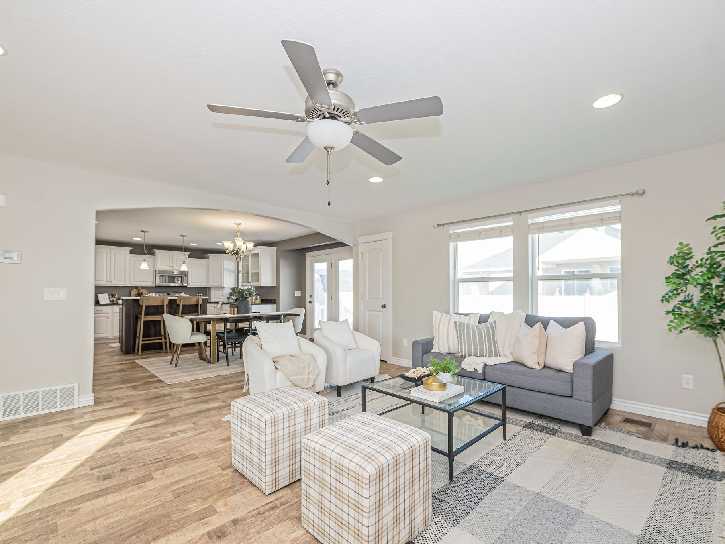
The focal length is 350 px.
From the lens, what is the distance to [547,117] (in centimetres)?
254

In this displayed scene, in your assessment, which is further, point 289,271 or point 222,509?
point 289,271

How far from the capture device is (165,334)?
700 cm

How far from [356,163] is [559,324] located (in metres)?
2.68

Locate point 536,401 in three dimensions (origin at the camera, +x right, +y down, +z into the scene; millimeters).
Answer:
(1576, 1165, 3121)

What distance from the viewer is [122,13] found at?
162cm

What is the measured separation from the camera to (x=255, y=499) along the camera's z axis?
2.04 metres

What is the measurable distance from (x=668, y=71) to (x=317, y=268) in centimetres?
748

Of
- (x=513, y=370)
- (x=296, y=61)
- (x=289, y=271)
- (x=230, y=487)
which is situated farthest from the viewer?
(x=289, y=271)

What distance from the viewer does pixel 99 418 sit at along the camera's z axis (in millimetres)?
3345

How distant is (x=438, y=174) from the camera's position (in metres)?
3.79

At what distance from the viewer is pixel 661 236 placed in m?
3.25

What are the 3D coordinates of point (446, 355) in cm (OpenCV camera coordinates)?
(94, 93, 386)

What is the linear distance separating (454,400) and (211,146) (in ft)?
9.50

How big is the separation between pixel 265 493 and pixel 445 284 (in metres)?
3.54

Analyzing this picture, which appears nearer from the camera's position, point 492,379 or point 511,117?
point 511,117

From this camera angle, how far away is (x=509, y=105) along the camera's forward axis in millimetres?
2383

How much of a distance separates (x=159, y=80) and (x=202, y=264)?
8766 millimetres

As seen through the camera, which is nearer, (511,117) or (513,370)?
(511,117)

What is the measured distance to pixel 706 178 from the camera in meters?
3.04

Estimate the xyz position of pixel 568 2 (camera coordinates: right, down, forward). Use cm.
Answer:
(91, -119, 153)

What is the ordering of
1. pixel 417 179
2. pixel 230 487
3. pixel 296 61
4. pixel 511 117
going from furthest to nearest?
1. pixel 417 179
2. pixel 511 117
3. pixel 230 487
4. pixel 296 61

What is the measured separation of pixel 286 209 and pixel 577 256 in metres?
3.95
